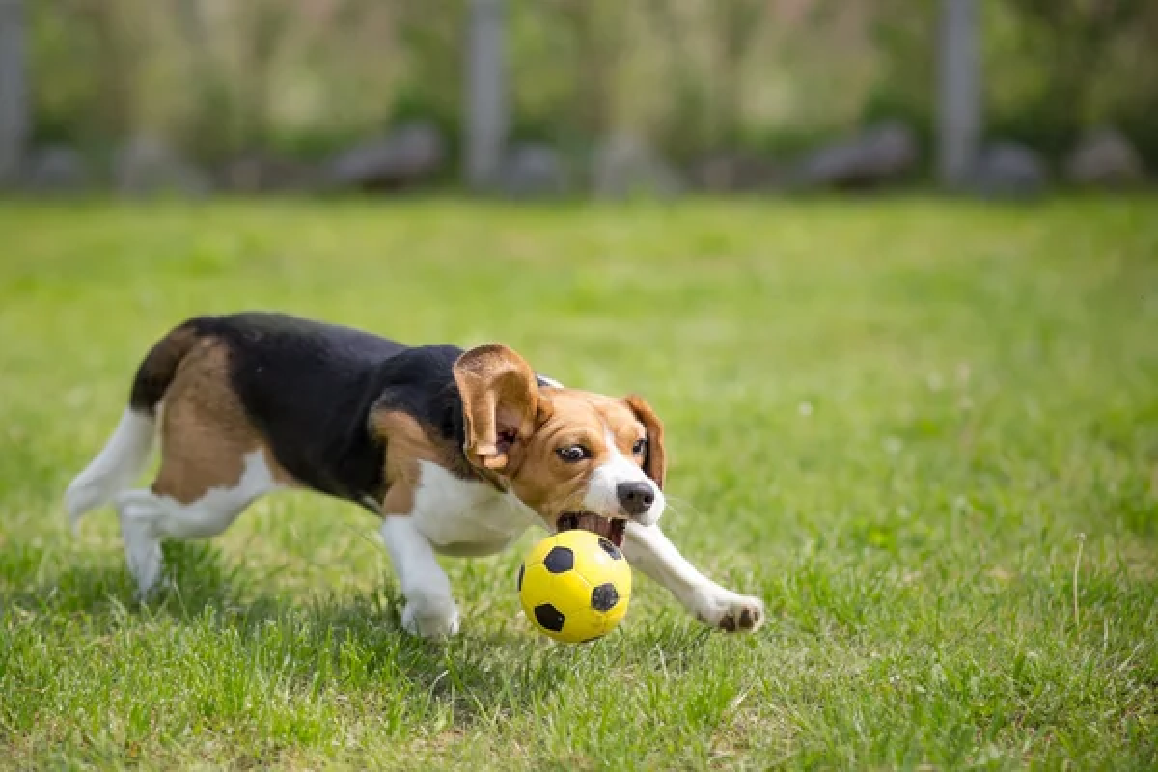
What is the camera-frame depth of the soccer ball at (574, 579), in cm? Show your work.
Opposite edges: (517, 585), (632, 585)
Real size across the view ≈ 29.5 cm
Size in the image = 632 - 517 = 115 px
Focal length ≈ 1430 px
Depth = focal length · real size / size in the image = 1430 · 29.5 / 115 = 366.8 cm
